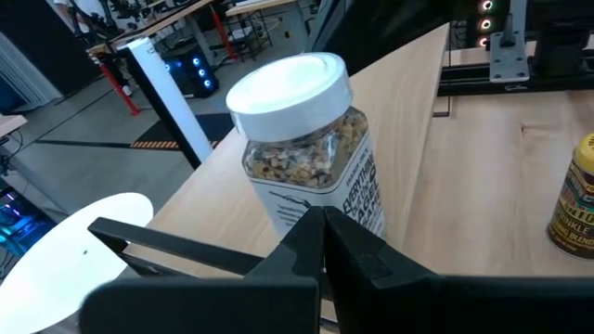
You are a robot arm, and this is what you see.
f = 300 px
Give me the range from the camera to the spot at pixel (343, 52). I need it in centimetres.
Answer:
13.5cm
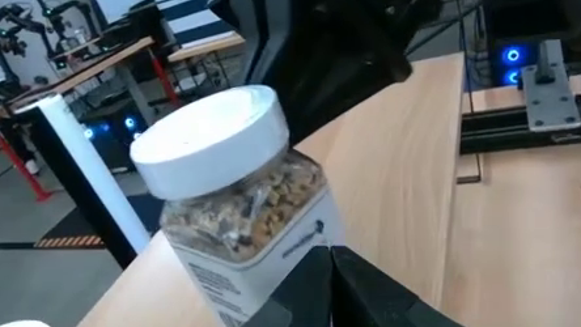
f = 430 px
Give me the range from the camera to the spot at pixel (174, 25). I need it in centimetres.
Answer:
234.6cm
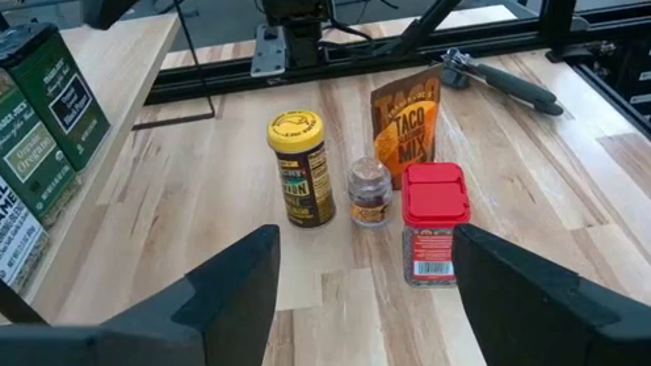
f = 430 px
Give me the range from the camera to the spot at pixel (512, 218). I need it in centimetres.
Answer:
39.4cm
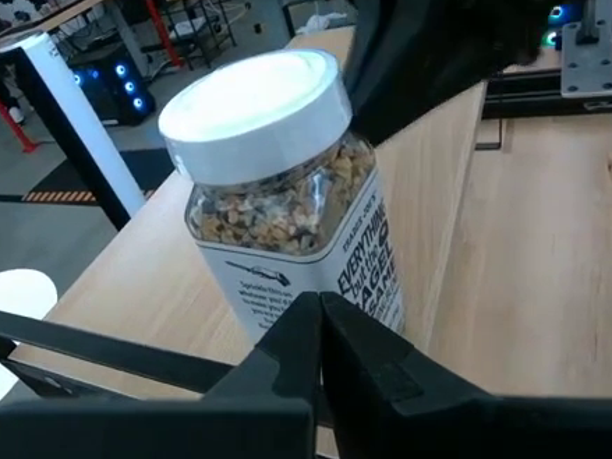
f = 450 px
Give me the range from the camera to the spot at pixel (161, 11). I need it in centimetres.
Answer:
385.0cm
